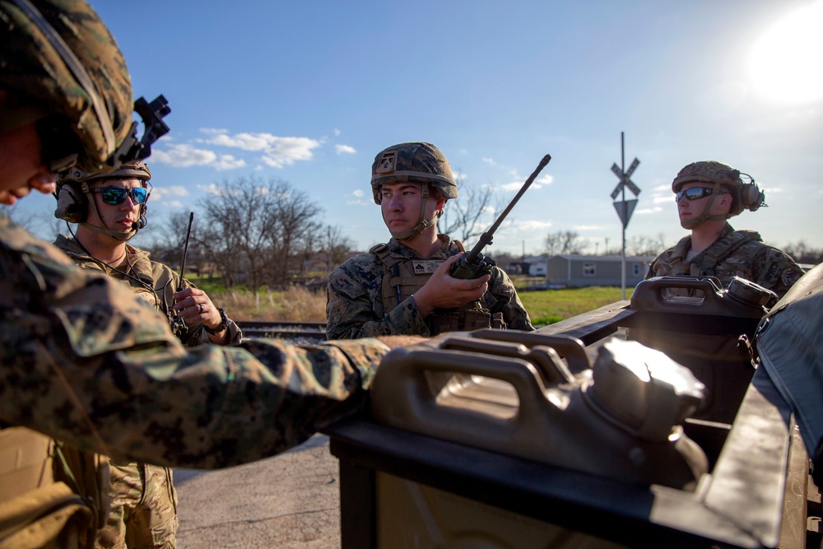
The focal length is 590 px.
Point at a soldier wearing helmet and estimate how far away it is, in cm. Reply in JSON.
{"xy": [415, 261], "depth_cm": 156.9}
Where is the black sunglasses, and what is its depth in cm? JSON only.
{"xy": [121, 194], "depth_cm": 149.7}
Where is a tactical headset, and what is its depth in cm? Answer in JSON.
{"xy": [83, 197], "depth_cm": 148.6}
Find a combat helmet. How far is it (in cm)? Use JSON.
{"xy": [414, 172], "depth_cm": 150.5}
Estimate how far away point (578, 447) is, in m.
0.65
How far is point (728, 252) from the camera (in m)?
2.12
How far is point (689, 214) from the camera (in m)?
2.17
